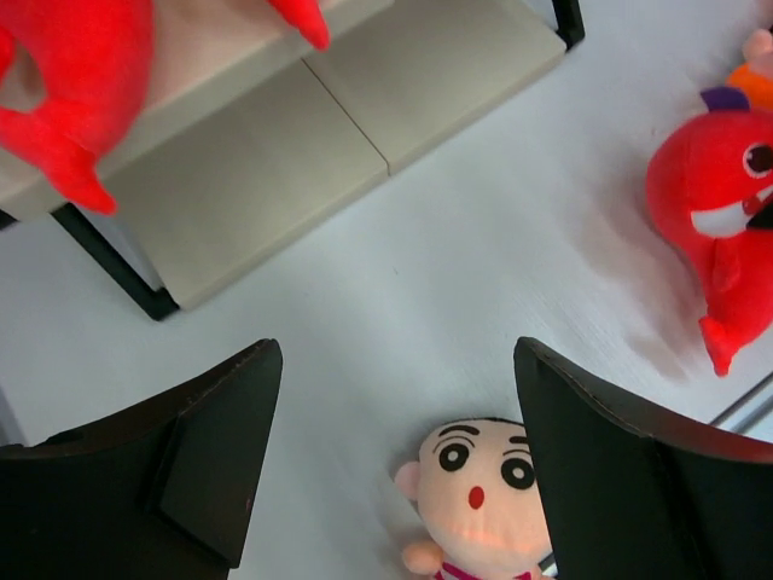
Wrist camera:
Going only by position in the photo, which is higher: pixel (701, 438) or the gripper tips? the gripper tips
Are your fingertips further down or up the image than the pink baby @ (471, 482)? up
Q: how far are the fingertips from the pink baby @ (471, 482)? 20.8 cm
